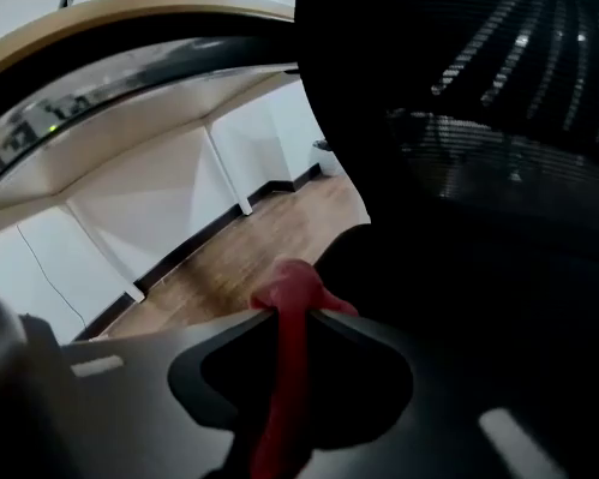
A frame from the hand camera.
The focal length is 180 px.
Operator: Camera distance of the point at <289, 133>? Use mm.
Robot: Approximately 1189 mm.
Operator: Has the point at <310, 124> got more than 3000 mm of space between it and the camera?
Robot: No.
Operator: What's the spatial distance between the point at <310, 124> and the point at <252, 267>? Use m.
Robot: Approximately 1.204 m.
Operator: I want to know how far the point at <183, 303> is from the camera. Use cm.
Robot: Approximately 79.8 cm.
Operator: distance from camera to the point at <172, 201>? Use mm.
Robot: Approximately 932 mm.
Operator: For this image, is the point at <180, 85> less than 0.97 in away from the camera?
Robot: No.
